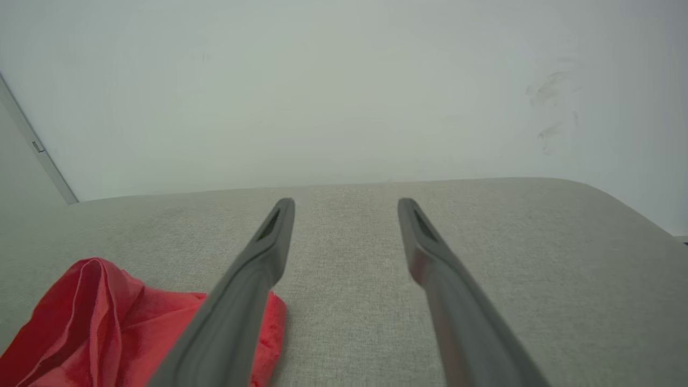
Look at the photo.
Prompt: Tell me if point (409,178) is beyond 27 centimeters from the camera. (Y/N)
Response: Y

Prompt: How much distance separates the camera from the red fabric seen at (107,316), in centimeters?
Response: Approximately 18.2 centimeters

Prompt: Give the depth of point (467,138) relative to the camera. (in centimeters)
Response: Approximately 59.6 centimeters

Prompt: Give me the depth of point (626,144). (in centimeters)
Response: Approximately 55.1 centimeters

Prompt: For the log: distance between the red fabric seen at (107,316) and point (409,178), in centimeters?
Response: Approximately 59.3 centimeters

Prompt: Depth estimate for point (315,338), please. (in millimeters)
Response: Approximately 214 millimeters

